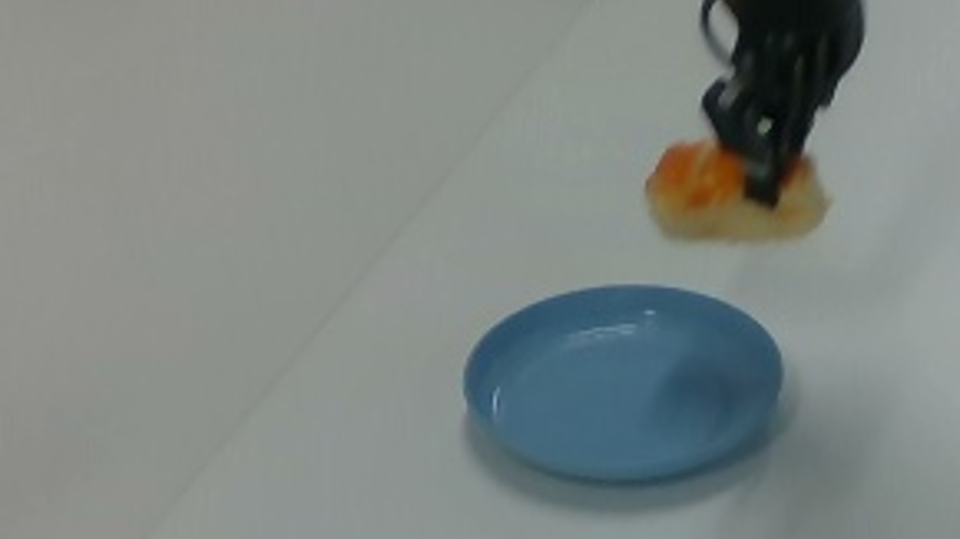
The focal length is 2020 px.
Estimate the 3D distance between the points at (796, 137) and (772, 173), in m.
0.028
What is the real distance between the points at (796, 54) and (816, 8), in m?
0.041
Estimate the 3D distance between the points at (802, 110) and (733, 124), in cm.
7.7
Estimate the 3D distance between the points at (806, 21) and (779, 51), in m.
0.029
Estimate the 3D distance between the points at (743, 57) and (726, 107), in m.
0.031
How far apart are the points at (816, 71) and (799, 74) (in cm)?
2.7
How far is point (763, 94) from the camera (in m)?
1.113
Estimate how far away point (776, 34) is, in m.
1.076
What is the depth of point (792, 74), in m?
1.104
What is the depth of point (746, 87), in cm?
109.5
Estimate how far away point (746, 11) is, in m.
1.077
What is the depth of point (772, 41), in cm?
108.7
